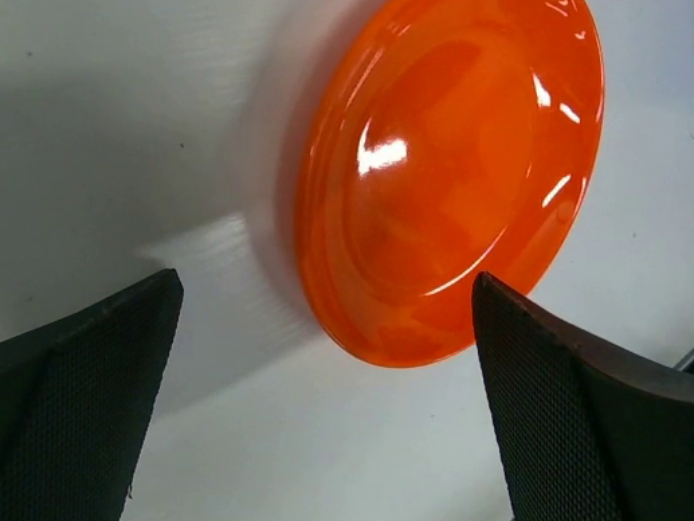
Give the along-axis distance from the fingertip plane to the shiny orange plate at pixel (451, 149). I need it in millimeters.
~60 millimeters
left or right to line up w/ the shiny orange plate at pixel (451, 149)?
Right
